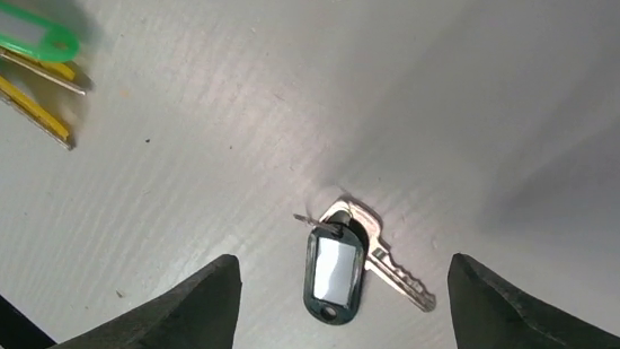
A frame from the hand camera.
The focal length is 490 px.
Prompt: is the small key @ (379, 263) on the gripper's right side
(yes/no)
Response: Yes

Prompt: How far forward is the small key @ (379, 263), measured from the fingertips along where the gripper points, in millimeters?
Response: 16

